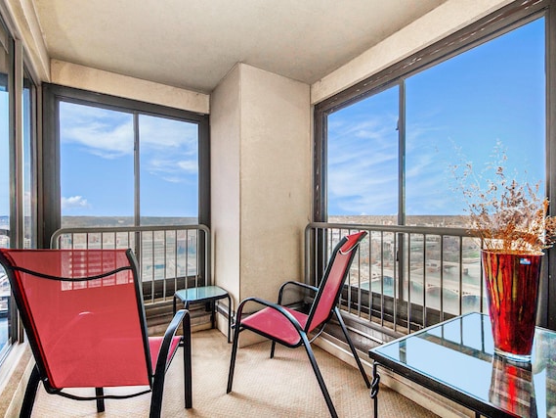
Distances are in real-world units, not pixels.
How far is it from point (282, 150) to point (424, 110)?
1225mm

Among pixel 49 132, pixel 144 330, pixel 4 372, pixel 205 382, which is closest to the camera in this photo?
pixel 144 330

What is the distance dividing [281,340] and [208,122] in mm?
2418

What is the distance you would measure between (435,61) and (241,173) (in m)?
1.64

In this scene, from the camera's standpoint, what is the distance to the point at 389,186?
7.29 ft

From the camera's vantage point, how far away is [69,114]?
2.56 m

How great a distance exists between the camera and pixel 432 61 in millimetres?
1938

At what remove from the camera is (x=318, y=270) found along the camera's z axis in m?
2.74

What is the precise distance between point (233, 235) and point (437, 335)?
180 cm

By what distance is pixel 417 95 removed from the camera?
6.75 ft

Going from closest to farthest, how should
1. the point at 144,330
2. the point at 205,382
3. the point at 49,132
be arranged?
the point at 144,330 < the point at 205,382 < the point at 49,132

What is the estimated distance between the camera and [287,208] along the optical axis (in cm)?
277

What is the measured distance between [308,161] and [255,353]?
6.00 feet

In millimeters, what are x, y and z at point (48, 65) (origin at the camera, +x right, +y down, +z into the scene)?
(-1900, -1189, 2329)

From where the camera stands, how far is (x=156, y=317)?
2656 mm

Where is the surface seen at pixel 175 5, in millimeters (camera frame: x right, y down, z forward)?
(-651, -1289, 1795)

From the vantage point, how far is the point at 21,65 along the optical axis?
70.4 inches

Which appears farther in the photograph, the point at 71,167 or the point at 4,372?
the point at 71,167

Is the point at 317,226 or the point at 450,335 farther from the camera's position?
the point at 317,226

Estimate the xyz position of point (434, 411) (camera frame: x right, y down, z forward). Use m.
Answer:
(0.87, 1.13, 1.60)

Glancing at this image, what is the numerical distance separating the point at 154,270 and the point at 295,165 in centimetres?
172

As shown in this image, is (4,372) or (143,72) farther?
(143,72)

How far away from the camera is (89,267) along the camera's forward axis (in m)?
1.05
